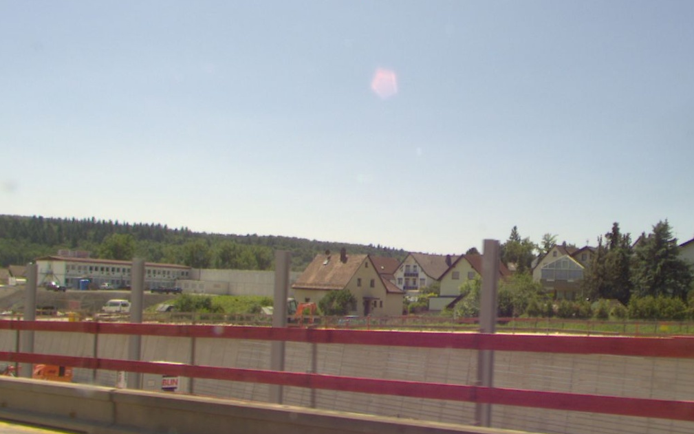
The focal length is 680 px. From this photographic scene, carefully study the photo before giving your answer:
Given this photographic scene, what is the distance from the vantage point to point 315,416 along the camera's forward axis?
40384mm

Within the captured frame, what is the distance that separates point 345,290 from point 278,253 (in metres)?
63.7

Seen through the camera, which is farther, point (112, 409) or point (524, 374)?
point (524, 374)

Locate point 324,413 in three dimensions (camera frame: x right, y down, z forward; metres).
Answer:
(-1.30, 11.27, 40.00)

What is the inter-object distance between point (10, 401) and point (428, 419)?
95.9ft

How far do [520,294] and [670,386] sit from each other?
1290 inches

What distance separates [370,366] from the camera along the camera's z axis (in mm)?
39025

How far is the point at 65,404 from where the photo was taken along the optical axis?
8142mm

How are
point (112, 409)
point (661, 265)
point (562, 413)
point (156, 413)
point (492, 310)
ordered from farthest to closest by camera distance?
point (661, 265), point (562, 413), point (492, 310), point (112, 409), point (156, 413)

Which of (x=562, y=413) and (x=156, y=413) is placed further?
(x=562, y=413)

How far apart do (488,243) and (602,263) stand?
66.6 metres

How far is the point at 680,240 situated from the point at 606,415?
4545 centimetres

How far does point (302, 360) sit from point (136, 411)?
35.6 meters

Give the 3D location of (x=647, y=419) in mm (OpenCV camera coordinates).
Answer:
(13628, 8748, 28627)

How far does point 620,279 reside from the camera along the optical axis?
72.8m

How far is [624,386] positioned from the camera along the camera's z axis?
97.4 ft

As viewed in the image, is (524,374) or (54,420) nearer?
(54,420)

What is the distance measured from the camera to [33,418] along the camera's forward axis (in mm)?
8375

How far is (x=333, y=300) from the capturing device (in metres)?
77.1

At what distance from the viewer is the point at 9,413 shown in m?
8.68

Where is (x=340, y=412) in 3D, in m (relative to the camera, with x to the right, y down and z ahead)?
(-0.29, 11.07, 39.30)

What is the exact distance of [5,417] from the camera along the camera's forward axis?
888 cm

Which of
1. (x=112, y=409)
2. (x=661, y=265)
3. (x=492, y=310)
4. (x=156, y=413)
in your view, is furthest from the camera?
(x=661, y=265)
